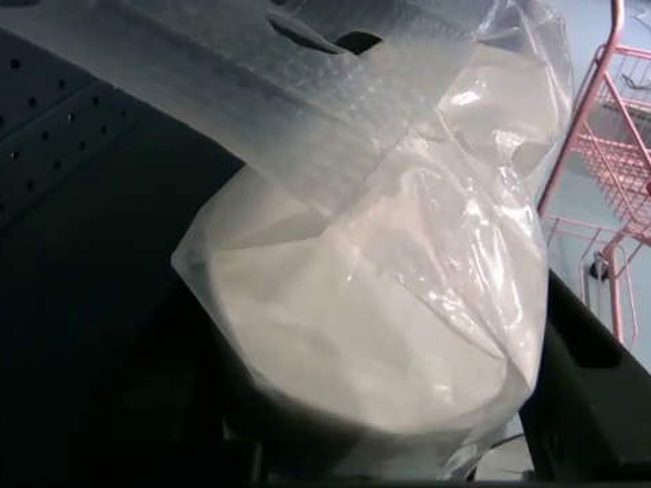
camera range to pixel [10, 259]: 279 mm
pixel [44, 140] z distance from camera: 304 mm
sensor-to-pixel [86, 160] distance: 342 mm
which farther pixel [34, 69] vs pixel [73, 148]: pixel [73, 148]
